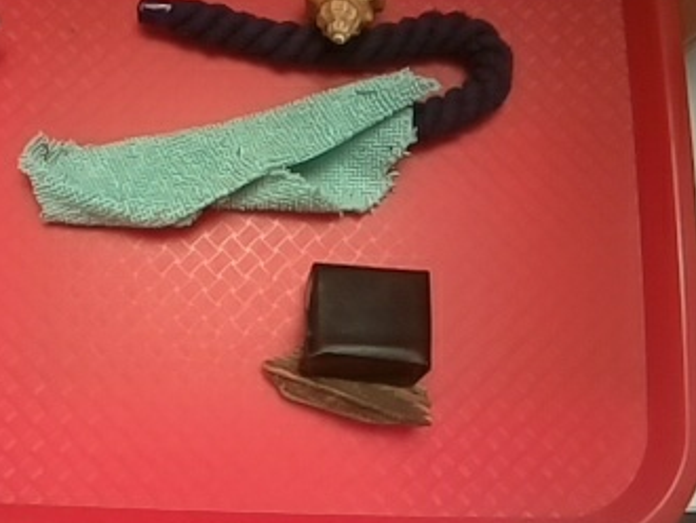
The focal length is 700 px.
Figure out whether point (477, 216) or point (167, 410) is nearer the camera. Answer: Point (167, 410) is the nearer one.
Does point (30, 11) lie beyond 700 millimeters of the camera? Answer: no
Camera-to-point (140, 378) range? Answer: Maybe 279 millimeters.
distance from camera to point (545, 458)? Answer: 305 millimeters or so.
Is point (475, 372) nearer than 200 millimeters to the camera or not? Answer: no
